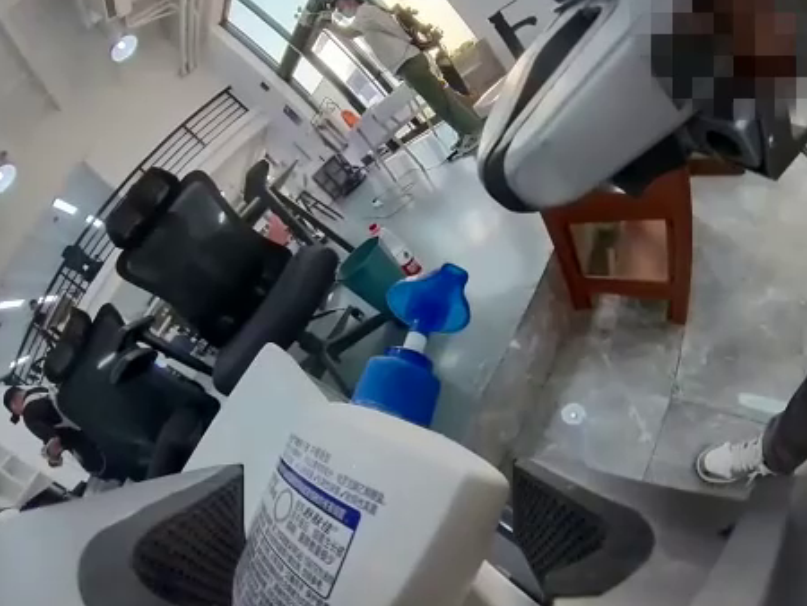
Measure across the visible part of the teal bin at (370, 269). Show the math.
True span ≈ 19.9 cm
Edges: (356, 293), (394, 260)
Apparent span = sqrt((394 - 356)^2 + (293 - 260)^2) = 50 px
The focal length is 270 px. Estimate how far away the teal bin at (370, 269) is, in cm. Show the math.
Depth = focal length * true span / apparent span = 270 * 19.9 / 50 = 107.5 cm
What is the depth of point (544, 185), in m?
0.069
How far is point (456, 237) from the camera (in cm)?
132.7
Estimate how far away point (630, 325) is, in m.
0.743
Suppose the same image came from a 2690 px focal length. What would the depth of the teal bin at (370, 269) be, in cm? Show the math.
Depth = focal length * true span / apparent span = 2690 * 19.9 / 50 = 1070.6 cm
